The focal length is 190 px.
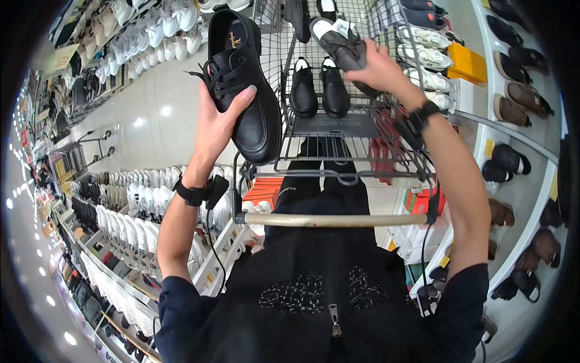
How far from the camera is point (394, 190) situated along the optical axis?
1628 mm

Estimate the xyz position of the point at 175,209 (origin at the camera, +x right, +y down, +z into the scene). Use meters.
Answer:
(-0.204, 0.050, 0.286)

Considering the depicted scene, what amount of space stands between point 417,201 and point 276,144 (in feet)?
4.191

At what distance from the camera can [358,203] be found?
0.558 m

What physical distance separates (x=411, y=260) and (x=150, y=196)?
2.101 metres

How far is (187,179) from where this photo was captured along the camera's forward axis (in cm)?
27.5

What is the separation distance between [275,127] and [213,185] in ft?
0.515

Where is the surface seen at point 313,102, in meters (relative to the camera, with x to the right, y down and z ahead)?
(0.084, -0.272, 0.604)

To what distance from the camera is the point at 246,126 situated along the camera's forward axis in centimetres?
27.6

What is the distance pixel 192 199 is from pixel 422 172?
0.504 metres

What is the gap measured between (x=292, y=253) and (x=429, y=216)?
358 millimetres

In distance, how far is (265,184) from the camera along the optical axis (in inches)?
51.50

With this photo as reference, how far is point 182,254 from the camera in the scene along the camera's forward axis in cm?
30.7

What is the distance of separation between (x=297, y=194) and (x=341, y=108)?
0.334 metres

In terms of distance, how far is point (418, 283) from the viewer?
0.898m

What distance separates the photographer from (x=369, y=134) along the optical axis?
0.512 meters

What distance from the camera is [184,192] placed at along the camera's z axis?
28.3 cm

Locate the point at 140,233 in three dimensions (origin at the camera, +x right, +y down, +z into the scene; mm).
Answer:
(-785, 276, 721)
